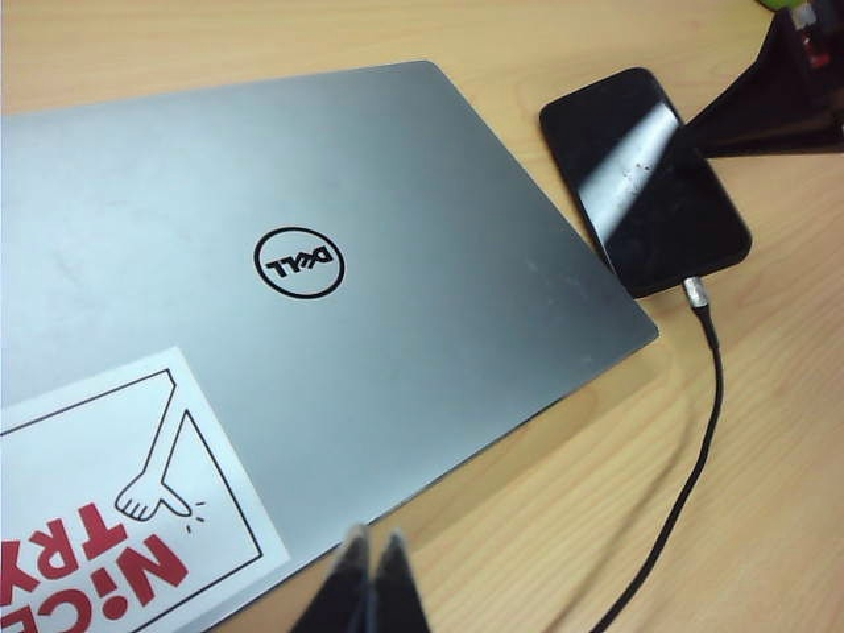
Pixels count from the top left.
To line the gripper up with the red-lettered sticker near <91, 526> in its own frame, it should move 9.9 cm to the left and 7.0 cm down.
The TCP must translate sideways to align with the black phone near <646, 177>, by 14.1 cm to the right.
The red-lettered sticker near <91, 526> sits 13.9 cm from the gripper's fingertips.
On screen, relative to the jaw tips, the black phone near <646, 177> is higher.
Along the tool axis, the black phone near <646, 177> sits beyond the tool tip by 31.3 cm.
